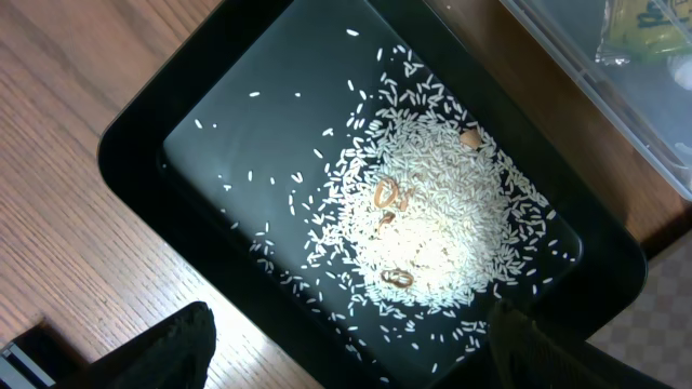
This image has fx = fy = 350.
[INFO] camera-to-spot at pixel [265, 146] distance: 22.2 cm.
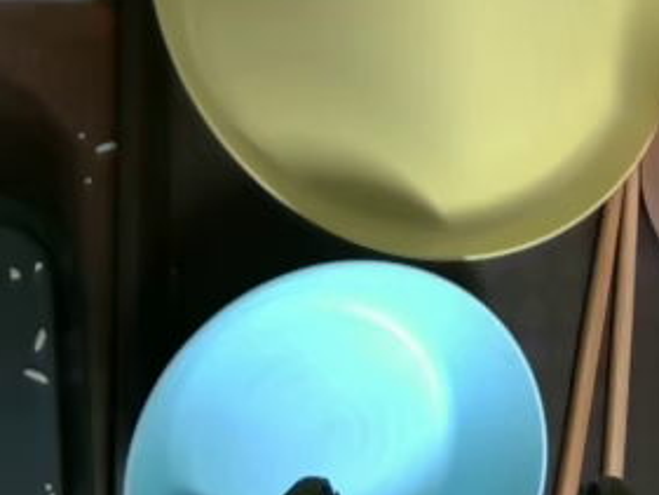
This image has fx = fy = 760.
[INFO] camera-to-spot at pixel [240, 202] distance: 24.8 cm.
